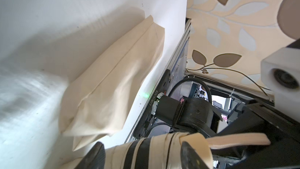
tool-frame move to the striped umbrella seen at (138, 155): left 0.00 meters, down 0.03 meters, forward 0.01 meters
